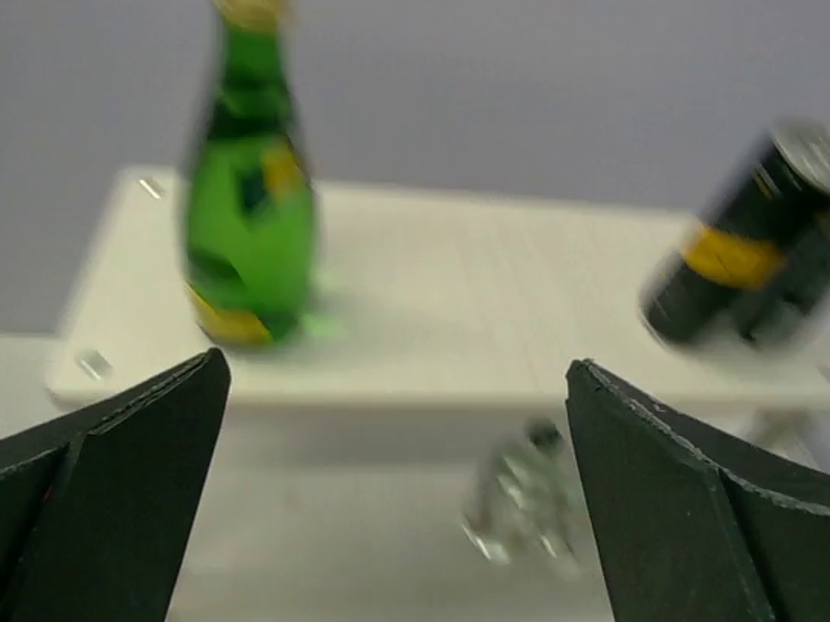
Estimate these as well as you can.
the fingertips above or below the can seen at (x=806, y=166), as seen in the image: below
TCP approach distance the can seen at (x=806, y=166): 0.159 meters
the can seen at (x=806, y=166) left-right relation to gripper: right
